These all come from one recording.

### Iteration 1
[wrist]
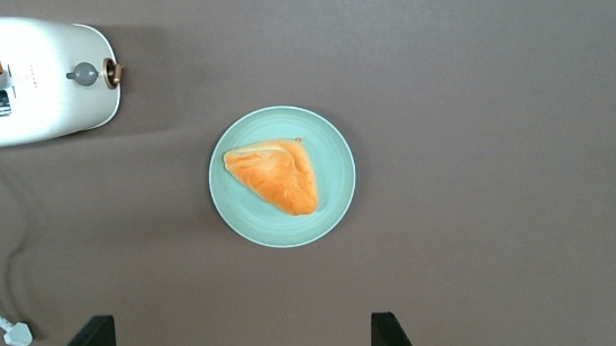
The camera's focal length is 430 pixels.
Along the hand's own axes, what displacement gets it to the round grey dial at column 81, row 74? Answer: 19.1 cm to the left / 10.5 cm up / 30.5 cm forward.

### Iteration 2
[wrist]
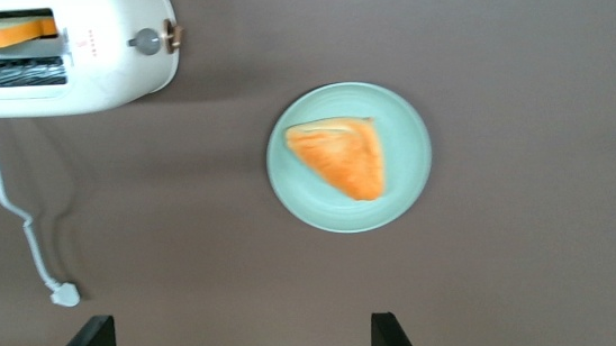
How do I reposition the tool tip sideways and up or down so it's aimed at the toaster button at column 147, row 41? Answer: 10.8 cm to the left / 13.2 cm up.

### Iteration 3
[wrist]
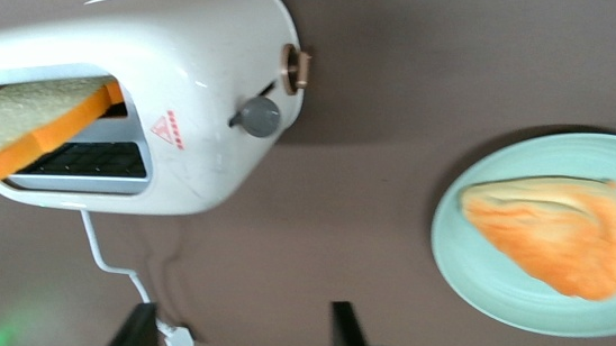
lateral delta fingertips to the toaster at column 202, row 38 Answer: 3.0 cm to the left.

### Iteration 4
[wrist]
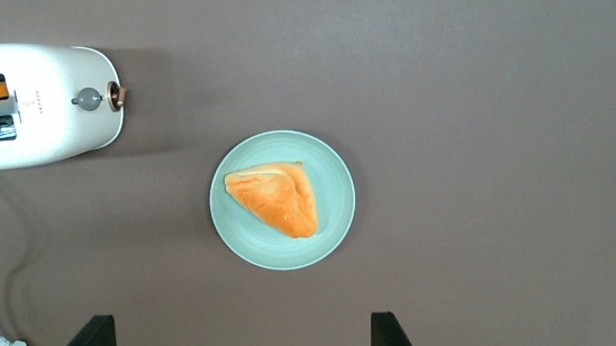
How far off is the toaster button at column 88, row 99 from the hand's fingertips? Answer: Approximately 37.0 cm.
